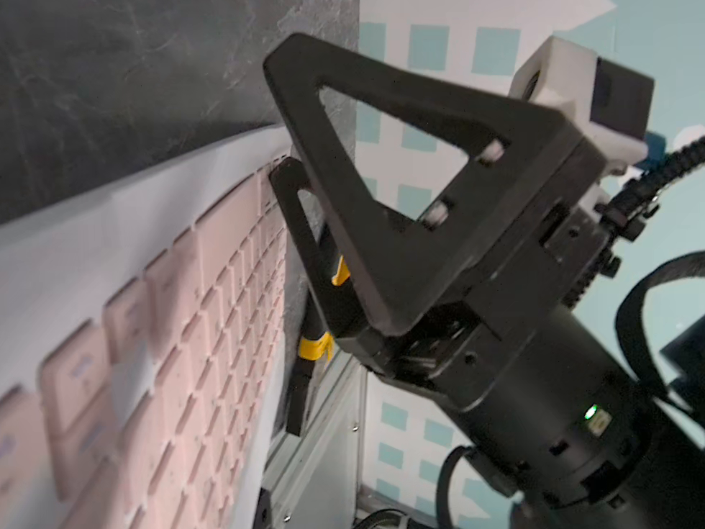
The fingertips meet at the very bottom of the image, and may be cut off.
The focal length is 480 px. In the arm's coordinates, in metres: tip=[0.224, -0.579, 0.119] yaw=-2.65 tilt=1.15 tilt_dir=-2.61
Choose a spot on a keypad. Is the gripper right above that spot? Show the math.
Keypad: at (186, 402)
Going straight down, the gripper lands at: (314, 526)
Gap right in the image: about 0.018 m, after correcting for the viewing angle (in raw pixels, the point is left of the landing spot)
Gap up in the image: about 0.000 m
Image right, in the arm's axes = (cos(yaw), sin(yaw)) = (cos(-2.65), sin(-2.65)) = (-0.882, -0.472)
Image up, in the arm's axes = (-sin(yaw), cos(yaw)) = (0.472, -0.882)
Move = gap right * image right + gap up * image up = 0.018 * (-0.882, -0.472) + 0.000 * (0.472, -0.882) = (-0.016, -0.008) m
New position = tip + move = (0.224, -0.579) + (-0.016, -0.008) = (0.208, -0.587) m
Length of the move = sqrt((-0.016)^2 + (-0.008)^2) = 0.018 m
Lined up (within 0.02 m)? 0.018 < 0.02, so yes
